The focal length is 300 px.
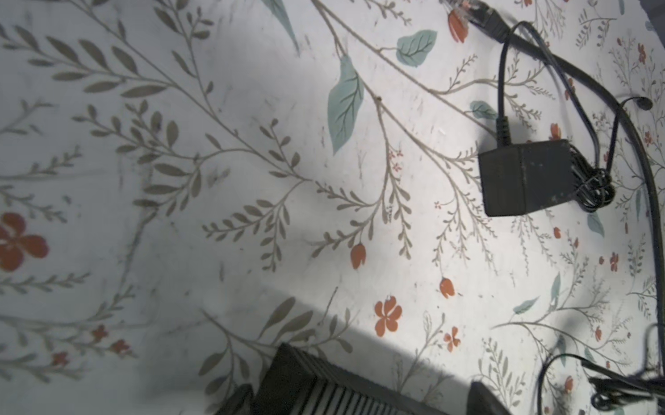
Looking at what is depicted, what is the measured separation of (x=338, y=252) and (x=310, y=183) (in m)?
0.03

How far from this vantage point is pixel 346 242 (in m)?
0.13

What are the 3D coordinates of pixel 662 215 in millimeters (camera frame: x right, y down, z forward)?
(347, 8, 283)

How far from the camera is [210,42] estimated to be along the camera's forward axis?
4.48 inches

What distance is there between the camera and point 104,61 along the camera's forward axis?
0.331ft

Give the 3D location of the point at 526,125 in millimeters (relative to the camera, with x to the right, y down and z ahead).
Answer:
(128, -50, 189)

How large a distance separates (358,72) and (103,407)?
14.6 cm

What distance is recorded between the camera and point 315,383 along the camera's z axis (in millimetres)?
92

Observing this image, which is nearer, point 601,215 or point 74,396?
point 74,396

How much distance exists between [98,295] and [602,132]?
0.34m

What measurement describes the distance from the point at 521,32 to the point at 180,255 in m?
0.23

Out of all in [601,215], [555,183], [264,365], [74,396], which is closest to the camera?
[74,396]

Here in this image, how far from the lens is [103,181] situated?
9.9 centimetres

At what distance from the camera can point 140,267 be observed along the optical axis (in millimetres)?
100

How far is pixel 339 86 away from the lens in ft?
0.44

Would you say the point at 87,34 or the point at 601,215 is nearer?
the point at 87,34

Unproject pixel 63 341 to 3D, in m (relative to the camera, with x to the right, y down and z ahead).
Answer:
(-0.076, 0.036, 0.092)

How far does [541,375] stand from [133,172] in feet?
0.81

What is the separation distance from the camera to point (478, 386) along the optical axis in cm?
8.4

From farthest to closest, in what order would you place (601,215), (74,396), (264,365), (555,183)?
(601,215) → (555,183) → (264,365) → (74,396)

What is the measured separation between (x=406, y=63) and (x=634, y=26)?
0.950 ft

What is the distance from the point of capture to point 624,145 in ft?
0.82

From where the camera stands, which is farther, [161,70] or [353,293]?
[353,293]
